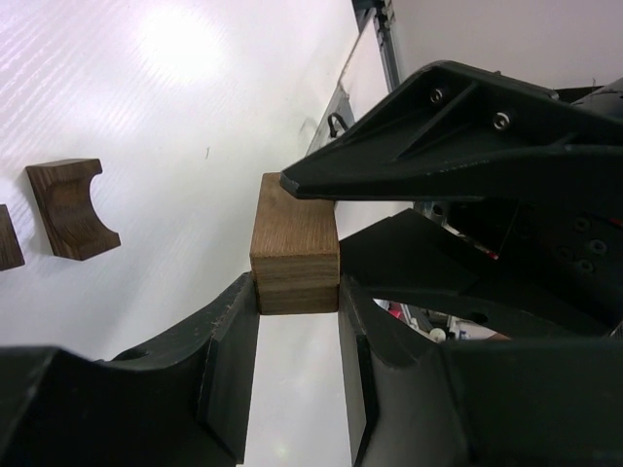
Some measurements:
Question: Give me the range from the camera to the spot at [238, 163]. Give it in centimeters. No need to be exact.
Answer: 41

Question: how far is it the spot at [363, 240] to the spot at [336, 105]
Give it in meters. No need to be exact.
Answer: 0.48

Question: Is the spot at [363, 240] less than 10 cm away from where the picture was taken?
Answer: no

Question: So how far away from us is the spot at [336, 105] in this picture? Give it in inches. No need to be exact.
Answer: 24

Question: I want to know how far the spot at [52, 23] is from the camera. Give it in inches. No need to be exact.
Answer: 9

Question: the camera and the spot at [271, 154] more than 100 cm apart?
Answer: no

